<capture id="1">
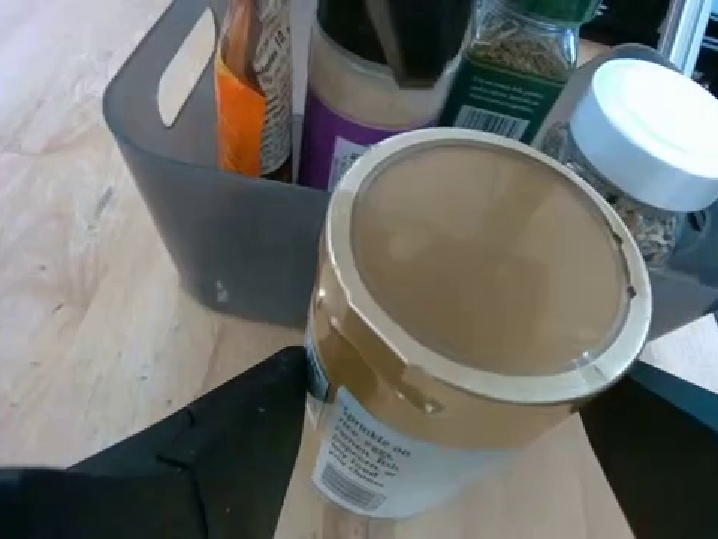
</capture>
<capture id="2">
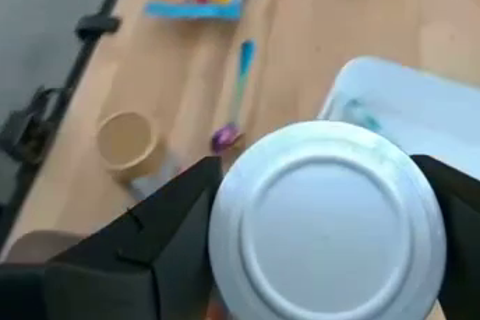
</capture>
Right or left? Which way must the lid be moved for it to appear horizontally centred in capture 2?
left

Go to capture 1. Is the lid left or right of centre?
right

